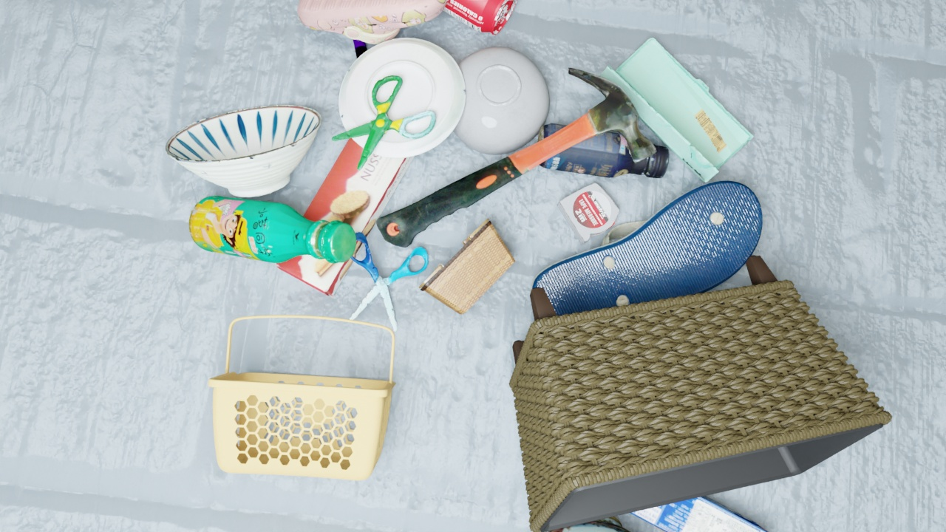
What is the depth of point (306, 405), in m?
0.68
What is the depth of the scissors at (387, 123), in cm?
79.1
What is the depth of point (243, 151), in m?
0.77
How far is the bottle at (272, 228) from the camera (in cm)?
76.1
